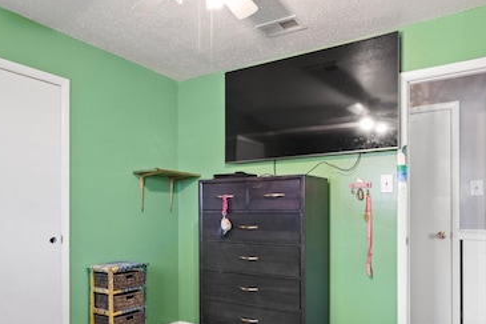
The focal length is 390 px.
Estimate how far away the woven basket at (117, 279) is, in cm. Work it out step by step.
Edges: (93, 281), (145, 279)
Real size ≈ 38.7 cm
Apparent size = sqrt((145 - 93)^2 + (281 - 279)^2) = 52 px
Distance = focal length * real size / apparent size = 390 * 38.7 / 52 = 290.3 cm
